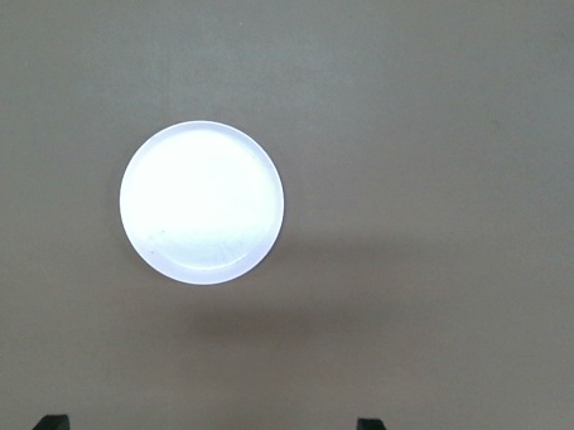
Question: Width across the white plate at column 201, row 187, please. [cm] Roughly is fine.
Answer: 18 cm

